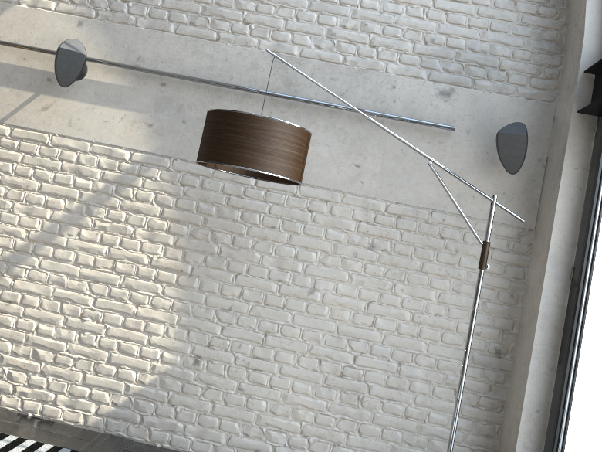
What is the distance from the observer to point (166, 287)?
14.0 feet

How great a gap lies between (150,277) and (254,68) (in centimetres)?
146

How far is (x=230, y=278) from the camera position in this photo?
4.24 m

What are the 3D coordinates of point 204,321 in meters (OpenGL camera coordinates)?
(-0.59, -0.58, -4.24)

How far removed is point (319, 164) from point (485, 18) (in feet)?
4.54

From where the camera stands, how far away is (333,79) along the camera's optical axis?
4236mm

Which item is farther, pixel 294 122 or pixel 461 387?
pixel 294 122

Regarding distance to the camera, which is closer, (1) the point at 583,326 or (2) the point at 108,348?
(1) the point at 583,326

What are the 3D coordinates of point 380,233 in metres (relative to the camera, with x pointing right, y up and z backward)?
(0.48, -0.05, -4.20)

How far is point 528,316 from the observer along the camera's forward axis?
3.98 meters

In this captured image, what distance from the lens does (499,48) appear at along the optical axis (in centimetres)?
418

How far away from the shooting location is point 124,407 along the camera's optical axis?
4259 millimetres

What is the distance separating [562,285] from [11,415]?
3.31m

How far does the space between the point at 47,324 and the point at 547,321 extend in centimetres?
296

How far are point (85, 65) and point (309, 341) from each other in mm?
2251

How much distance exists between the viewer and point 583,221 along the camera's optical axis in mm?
3721

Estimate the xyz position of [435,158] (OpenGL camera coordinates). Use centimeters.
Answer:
(83, 42, -419)

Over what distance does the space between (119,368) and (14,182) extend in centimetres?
135

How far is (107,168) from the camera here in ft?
14.1

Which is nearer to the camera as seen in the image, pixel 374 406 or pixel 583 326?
pixel 583 326

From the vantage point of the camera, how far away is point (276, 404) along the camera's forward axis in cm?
421
